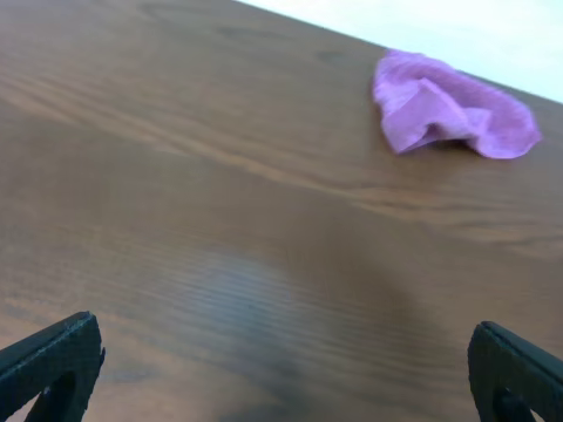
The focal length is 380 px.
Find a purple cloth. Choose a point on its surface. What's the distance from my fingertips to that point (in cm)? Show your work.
Where the fingertips would meet: at (281, 349), depth ≈ 9.5 cm
Purple cloth: at (441, 106), depth ≈ 36.7 cm
Ahead = object depth - fingertip depth = 36.7 - 9.5 = 27.2 cm
Right of the fingertips ≈ 15.4 cm
Down from the fingertips ≈ -13.5 cm
Straight-line distance = √(ahead² + right² + down²) = √(27.2² + 15.4² + (-13.5)²) = 34.0 cm
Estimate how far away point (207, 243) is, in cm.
28.6
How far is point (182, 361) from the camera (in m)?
0.229
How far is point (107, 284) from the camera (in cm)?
24.9
